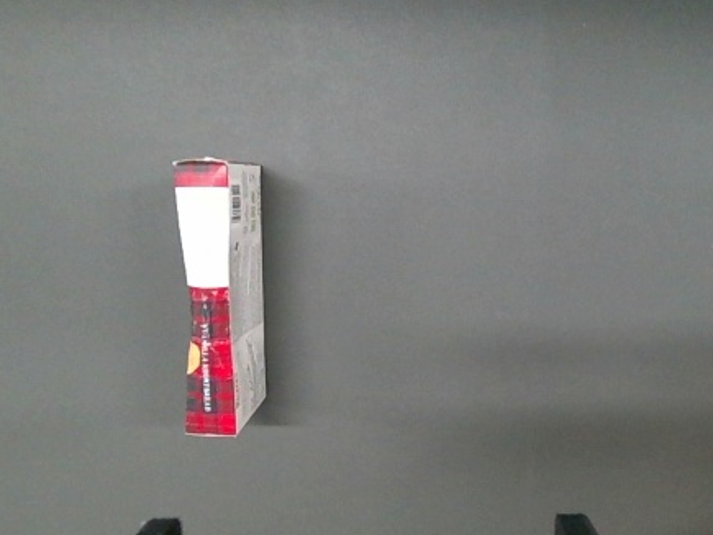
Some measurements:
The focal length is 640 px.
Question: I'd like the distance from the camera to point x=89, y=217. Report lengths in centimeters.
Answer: 55.4 cm

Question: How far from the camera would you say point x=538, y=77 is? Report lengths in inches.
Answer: 20.1 in

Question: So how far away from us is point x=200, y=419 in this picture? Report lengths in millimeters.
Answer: 495 mm

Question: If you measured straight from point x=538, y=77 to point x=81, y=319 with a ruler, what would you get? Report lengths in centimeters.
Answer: 43.5 cm

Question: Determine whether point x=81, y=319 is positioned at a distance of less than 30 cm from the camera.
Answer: No

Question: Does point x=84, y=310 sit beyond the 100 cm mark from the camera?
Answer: No

